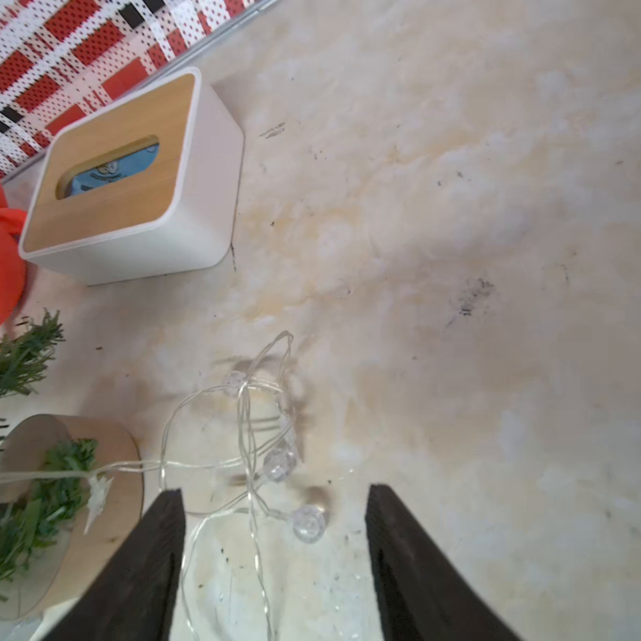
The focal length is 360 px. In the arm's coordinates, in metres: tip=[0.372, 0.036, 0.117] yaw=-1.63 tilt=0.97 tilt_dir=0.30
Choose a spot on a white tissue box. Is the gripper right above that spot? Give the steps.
White tissue box: at (137, 173)
Spot straight below the gripper: (368, 505)
Gap right in the picture ≈ -0.136 m
Gap up in the picture ≈ 0.206 m
Picture right, in the arm's axes = (cos(yaw), sin(yaw)) = (cos(-1.63), sin(-1.63)) = (-0.059, -0.998)
Picture up, in the arm's axes = (-sin(yaw), cos(yaw)) = (0.998, -0.059)
Move = gap right × picture right + gap up × picture up = -0.136 × (-0.059, -0.998) + 0.206 × (0.998, -0.059) = (0.214, 0.124) m
New position = tip + move = (0.372, 0.036) + (0.214, 0.124) = (0.586, 0.160) m
Length of the move = √(0.214² + 0.124²) = 0.247 m
Lined up (within 0.02 m)? 0.247 ≥ 0.02, so no
